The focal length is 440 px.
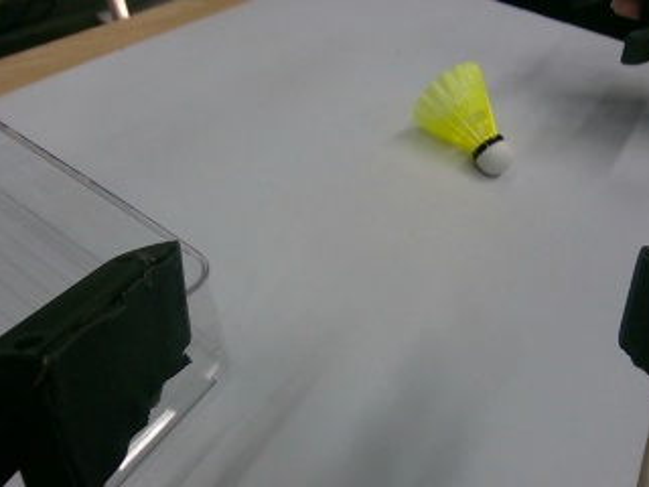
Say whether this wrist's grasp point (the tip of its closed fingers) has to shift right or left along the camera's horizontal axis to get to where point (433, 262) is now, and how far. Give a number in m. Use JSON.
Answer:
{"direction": "right", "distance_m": 0.050}

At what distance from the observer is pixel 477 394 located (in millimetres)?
221

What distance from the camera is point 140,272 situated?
0.079 m

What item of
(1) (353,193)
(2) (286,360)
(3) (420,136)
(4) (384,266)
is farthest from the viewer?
(3) (420,136)

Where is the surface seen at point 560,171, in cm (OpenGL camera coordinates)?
(19.3, 5.9, -34.3)

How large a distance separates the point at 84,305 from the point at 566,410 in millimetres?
231

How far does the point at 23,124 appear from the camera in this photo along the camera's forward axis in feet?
1.142

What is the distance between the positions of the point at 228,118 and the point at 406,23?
0.892 ft

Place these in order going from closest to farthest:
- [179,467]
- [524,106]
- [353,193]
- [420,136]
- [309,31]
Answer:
[179,467] → [353,193] → [420,136] → [524,106] → [309,31]

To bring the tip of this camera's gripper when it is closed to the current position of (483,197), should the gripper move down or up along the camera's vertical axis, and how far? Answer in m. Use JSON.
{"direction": "up", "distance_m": 0.041}

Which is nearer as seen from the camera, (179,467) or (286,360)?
(179,467)

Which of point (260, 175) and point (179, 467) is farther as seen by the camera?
point (260, 175)

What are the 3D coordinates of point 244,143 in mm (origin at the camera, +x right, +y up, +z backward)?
(-61, 78, -347)

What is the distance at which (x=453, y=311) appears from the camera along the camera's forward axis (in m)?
0.254

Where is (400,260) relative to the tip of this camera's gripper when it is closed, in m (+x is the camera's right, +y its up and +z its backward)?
(0.029, -0.003, -0.165)

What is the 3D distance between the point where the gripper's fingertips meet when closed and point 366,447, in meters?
0.126

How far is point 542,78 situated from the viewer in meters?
0.442

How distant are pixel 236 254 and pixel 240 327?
0.052 m

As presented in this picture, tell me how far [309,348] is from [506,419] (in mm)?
107

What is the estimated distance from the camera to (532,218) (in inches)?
12.05

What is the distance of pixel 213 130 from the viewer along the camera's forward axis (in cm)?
35.5

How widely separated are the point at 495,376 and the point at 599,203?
0.596ft

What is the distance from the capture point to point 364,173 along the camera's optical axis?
0.330 metres

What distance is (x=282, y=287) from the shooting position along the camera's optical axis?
261 mm

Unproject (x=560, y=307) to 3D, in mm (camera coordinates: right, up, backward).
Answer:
(145, -39, -257)

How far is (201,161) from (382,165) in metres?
0.134
